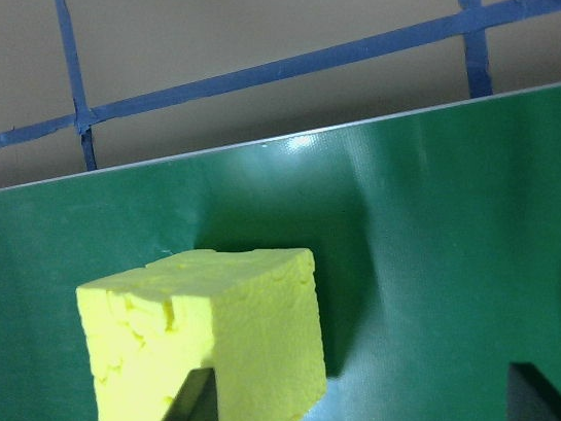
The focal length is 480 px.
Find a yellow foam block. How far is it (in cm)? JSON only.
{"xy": [236, 314], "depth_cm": 14.8}
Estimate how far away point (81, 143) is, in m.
0.307
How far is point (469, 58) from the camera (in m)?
0.218
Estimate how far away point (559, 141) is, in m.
0.150
